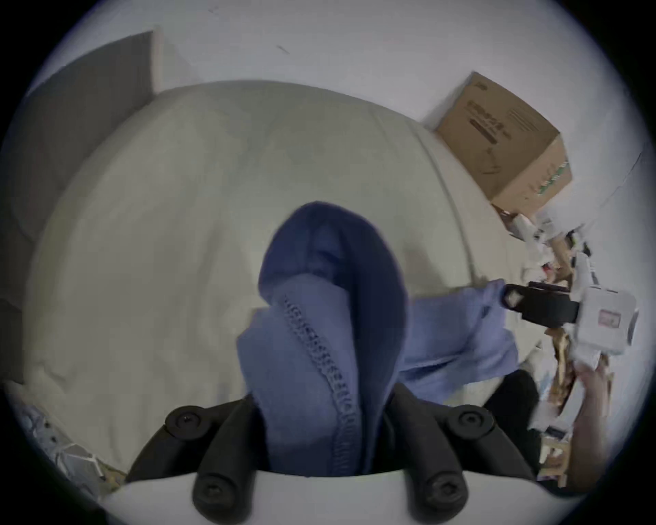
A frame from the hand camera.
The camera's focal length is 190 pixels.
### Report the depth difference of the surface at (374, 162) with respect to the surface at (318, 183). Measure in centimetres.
8.9

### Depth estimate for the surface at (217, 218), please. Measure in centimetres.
22.1

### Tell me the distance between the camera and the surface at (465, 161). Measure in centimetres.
71.5

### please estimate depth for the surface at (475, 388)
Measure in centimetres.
22.9

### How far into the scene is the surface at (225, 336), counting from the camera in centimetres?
16.9

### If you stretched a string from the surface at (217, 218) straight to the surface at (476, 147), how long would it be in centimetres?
106.9

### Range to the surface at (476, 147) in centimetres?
64.0

